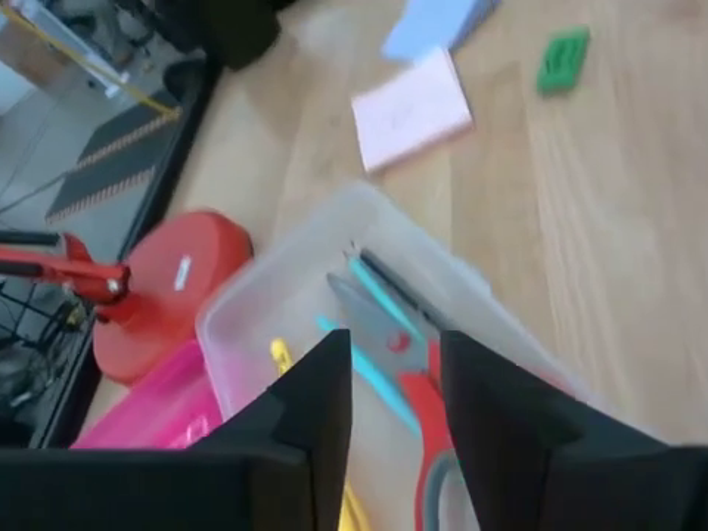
Up-down offset from the TCP line to the yellow pen seen at (280, 354), per the wrist camera, in inches? -> 3 inches down
How far the fingers are from the teal pen seen at (378, 381), in inches? -> 5 inches
Does the yellow pen seen at (280, 354) appear on the left or right relative to the tool tip? -> left
